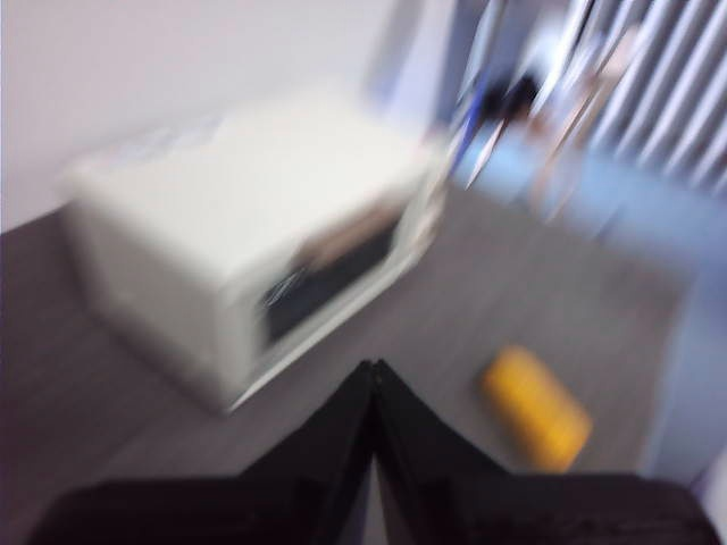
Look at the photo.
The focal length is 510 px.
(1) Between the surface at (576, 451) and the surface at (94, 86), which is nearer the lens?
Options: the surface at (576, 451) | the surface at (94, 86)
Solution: the surface at (576, 451)
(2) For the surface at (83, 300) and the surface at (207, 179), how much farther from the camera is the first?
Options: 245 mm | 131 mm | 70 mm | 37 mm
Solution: 131 mm
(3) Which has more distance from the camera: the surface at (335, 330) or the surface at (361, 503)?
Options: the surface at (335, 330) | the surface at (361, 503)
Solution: the surface at (335, 330)
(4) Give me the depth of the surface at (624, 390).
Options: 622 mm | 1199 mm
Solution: 622 mm
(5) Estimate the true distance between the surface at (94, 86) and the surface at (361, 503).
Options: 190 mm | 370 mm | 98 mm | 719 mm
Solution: 719 mm
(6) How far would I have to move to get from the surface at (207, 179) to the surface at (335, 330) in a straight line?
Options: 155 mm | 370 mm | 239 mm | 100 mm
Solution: 239 mm
